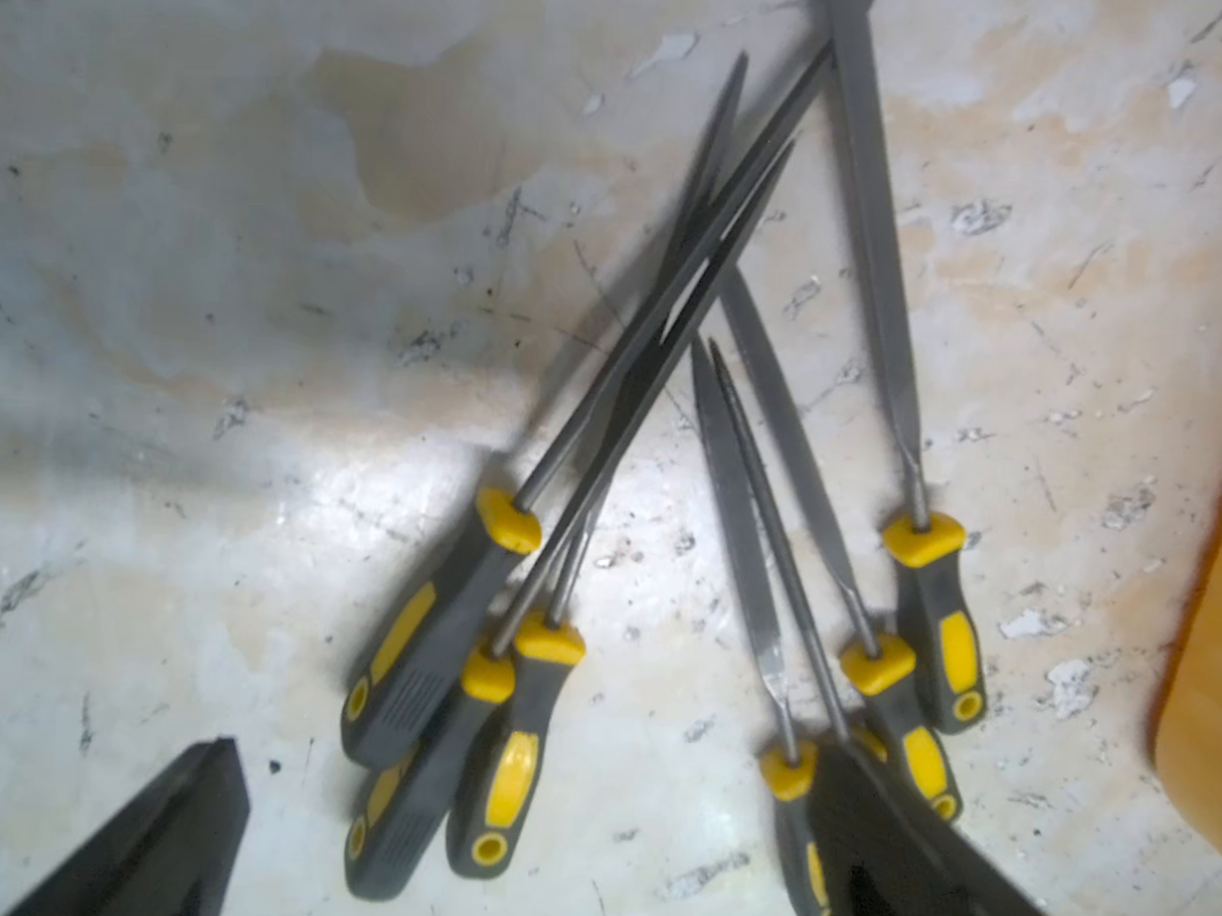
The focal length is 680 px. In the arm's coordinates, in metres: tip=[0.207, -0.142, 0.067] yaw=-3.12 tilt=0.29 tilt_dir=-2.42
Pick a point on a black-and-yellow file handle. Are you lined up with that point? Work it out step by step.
Black-and-yellow file handle: at (412, 664)
Going straight down, the gripper lands at: (495, 594)
Error right in the image ~ -0.017 m
Error up in the image ~ -0.013 m
Image right, in the arm's axes = (cos(yaw), sin(yaw)) = (cos(-3.12), sin(-3.12)) = (-1.000, -0.022)
Image up, in the arm's axes = (-sin(yaw), cos(yaw)) = (0.022, -1.000)
Move = error right * image right + error up * image up = -0.017 * (-1.000, -0.022) + (-0.013) * (0.022, -1.000) = (0.017, 0.013) m
Goal = tip + move = (0.207, -0.142) + (0.017, 0.013) = (0.224, -0.129) m
Distance to move = sqrt(0.017**2 + 0.013**2) = 0.021 m
Lined up (within 0.02 m)? 0.021 >= 0.02, so no
